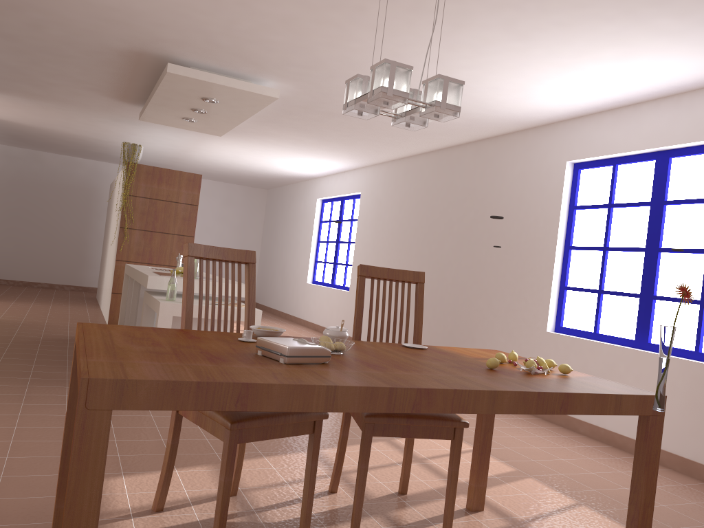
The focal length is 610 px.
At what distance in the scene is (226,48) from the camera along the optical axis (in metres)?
4.38

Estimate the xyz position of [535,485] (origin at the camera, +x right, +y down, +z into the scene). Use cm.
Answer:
(98, 119, 326)

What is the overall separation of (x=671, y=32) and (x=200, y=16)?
2742 mm

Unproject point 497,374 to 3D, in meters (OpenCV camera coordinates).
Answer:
(0.49, 0.37, 2.06)

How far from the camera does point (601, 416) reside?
4.48m

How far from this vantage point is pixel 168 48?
4.53 m

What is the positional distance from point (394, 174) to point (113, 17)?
14.4 ft

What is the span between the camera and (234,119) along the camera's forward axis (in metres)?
6.00

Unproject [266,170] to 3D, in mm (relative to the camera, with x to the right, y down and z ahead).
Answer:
(-1434, -1560, 10212)

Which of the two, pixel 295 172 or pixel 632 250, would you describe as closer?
pixel 632 250

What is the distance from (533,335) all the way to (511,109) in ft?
6.26

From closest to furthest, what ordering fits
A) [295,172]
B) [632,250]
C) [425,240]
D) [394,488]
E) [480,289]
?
[394,488]
[632,250]
[480,289]
[425,240]
[295,172]

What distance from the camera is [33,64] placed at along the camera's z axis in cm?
540

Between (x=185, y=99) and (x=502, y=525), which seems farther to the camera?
(x=185, y=99)

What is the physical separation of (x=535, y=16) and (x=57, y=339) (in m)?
5.19

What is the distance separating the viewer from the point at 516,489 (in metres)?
3.16

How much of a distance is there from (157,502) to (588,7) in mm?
3060

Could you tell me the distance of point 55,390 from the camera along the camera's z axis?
4047 millimetres

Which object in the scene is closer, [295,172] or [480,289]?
[480,289]

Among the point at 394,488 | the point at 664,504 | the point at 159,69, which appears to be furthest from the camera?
the point at 159,69

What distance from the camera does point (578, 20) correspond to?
3.27 m

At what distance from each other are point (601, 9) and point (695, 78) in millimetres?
1197

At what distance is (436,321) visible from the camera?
6.58 metres
